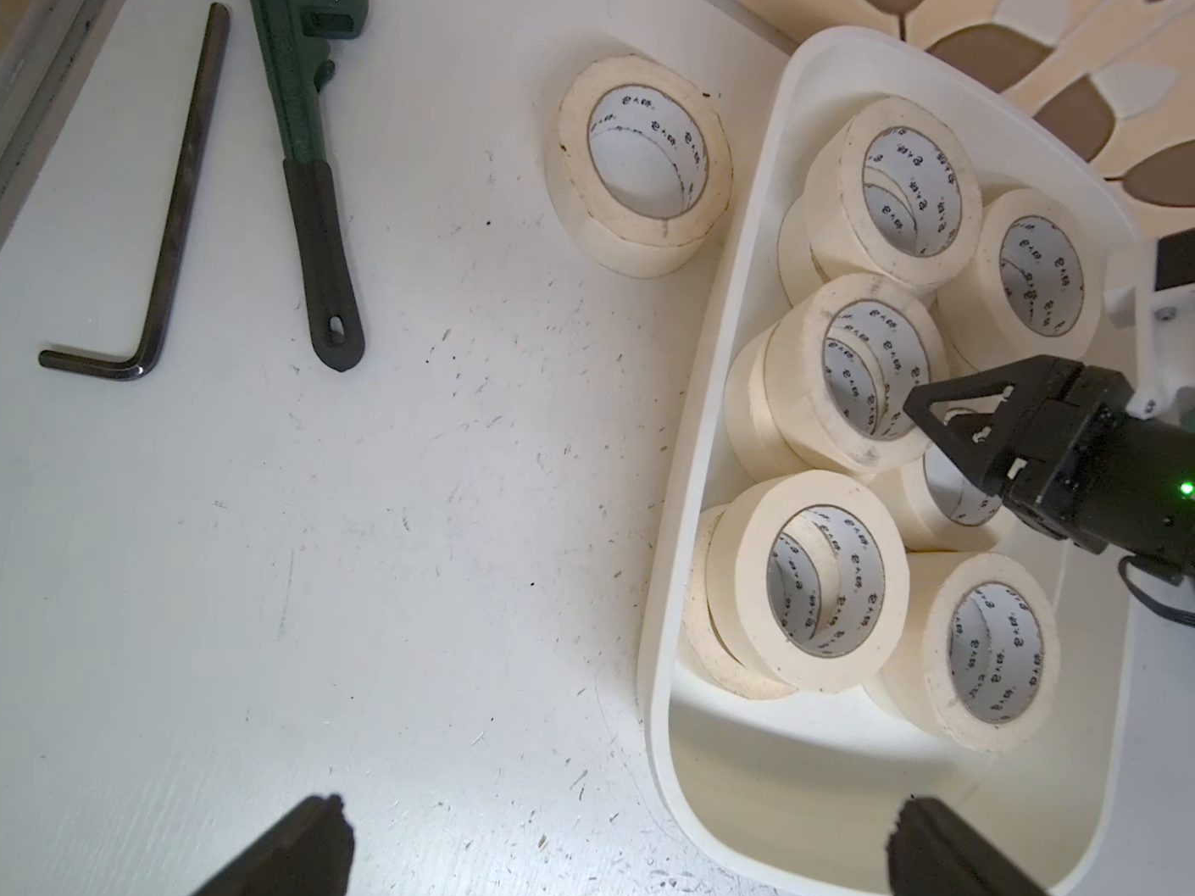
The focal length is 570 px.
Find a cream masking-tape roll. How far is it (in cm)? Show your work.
Location: (639, 162)
Edge pixels: (579, 245), (692, 85)
Apparent size = √((692 − 579)² + (245 − 85)²) = 196 px
Actual size ≈ 12.2 cm
Depth = focal length × actual size / apparent size = 570 × 12.2 / 196 = 35.5 cm
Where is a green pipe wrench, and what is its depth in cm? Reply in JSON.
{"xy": [283, 46], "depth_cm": 30.8}
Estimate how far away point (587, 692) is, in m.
0.34
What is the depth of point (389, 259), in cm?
33.0
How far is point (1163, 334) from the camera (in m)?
0.28
